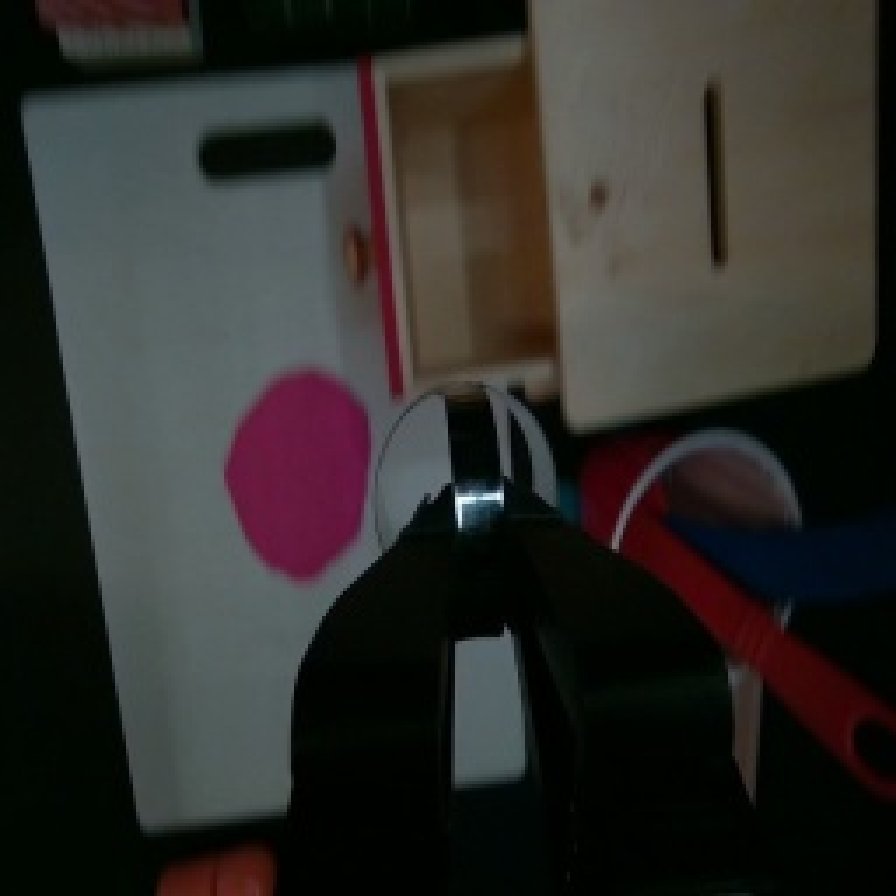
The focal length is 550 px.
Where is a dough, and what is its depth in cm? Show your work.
Location: (302, 463)
Edges: (228, 455), (364, 489)
Apparent size = sqrt((364 - 228)**2 + (489 - 455)**2) = 140 px
Real size ~ 8.7 cm
Depth = focal length * real size / apparent size = 550 * 8.7 / 140 = 34.2 cm
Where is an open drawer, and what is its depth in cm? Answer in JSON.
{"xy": [456, 218], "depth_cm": 33.1}
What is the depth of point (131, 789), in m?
0.369
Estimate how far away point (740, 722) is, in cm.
37.3
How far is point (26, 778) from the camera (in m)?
0.363
